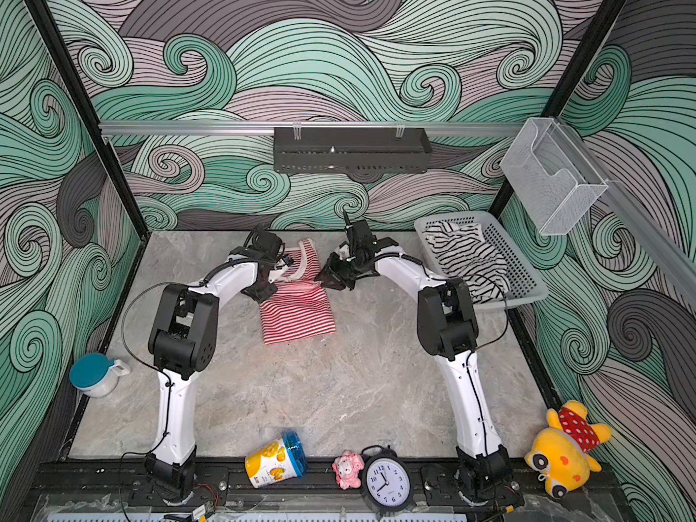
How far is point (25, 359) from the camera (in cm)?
74.5
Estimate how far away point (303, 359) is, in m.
0.94
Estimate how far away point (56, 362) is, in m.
0.84
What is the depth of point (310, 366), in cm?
92.5
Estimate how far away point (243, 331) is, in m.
0.99
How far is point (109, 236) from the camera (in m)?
1.07
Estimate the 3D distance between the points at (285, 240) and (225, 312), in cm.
33.5
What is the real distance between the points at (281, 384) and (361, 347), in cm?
23.6
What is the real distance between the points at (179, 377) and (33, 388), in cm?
42.3
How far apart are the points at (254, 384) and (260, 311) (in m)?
0.21
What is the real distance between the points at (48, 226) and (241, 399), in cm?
59.9
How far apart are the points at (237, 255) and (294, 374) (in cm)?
36.1
